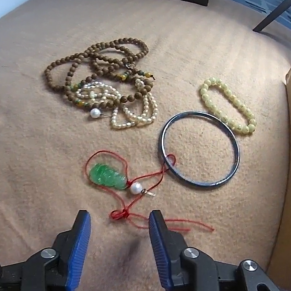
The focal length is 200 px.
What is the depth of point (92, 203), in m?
0.145
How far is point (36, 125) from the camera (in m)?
0.181
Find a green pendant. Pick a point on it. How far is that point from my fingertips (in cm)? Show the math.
Where the fingertips would meet: pixel (121, 219), depth ≈ 12.9 cm
Green pendant: pixel (107, 175), depth ≈ 15.3 cm
Forward = object depth - fingertip depth = 15.3 - 12.9 = 2.4 cm
Right of the fingertips ≈ -1.1 cm
Down from the fingertips ≈ -2.8 cm
Total distance = √(forward² + right² + down²) = √(2.4² + (-1.1)² + (-2.8)²) = 3.8 cm
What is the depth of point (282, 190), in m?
0.131
